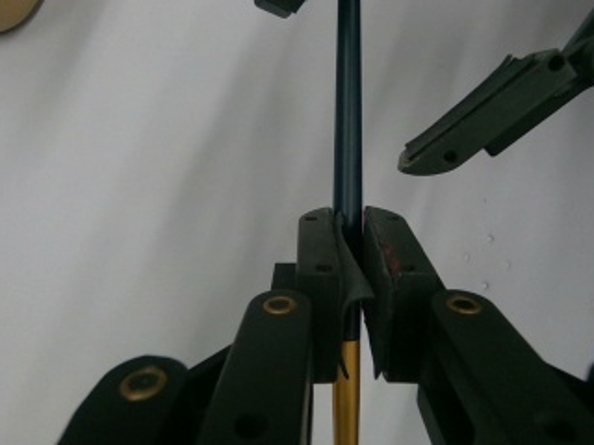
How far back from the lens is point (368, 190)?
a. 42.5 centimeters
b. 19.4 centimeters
b
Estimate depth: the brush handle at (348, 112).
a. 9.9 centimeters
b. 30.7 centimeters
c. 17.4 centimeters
a
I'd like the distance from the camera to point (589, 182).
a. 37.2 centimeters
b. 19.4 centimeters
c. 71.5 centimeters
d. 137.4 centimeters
b
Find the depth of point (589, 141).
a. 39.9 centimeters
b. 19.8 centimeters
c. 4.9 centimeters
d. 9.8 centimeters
b
